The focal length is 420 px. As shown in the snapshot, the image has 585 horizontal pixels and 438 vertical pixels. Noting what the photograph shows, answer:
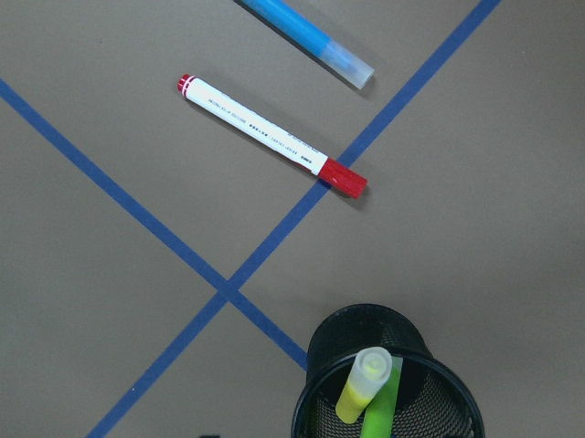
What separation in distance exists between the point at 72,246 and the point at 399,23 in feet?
0.903

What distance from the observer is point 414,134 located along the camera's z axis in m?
0.282

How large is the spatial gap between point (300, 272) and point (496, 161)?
0.494ft

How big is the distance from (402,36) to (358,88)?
0.046 m

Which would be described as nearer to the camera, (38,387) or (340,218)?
(340,218)

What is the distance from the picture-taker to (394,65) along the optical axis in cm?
28.1

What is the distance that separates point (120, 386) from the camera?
0.999ft

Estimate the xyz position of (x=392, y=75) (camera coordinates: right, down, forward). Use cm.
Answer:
(6.7, -9.5, 28.1)

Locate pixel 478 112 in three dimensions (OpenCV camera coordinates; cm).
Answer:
(12.3, -6.9, 27.8)

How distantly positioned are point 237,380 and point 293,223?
4.66 inches

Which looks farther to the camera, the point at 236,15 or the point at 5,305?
the point at 5,305

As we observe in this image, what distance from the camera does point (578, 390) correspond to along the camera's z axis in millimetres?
280

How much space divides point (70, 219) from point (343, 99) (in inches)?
8.29

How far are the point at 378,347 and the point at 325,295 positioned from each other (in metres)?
0.102

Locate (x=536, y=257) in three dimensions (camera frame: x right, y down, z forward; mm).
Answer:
(161, 27, 279)

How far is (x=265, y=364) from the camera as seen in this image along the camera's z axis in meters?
0.296

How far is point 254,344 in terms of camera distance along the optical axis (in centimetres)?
29.6

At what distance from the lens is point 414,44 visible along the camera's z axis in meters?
0.280

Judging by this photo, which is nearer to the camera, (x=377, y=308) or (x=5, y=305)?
(x=377, y=308)

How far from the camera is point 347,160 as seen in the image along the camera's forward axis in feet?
0.938

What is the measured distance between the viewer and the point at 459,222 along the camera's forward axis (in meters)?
0.282
